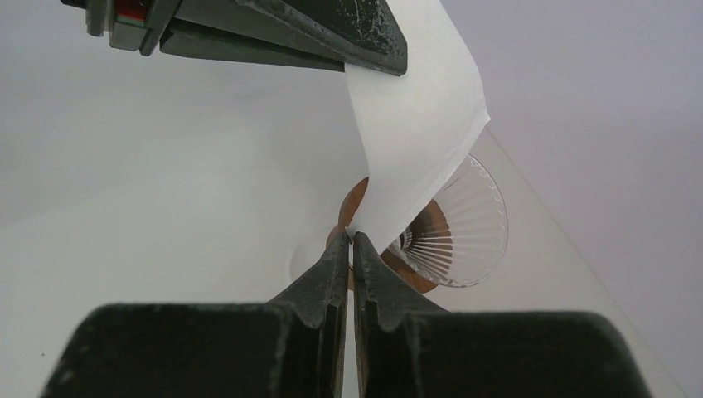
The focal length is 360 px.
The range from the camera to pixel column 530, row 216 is six hundred twenty-four millimetres.
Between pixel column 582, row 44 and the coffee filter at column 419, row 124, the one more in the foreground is the coffee filter at column 419, row 124.
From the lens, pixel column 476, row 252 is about two hundred fifty-two millimetres away.
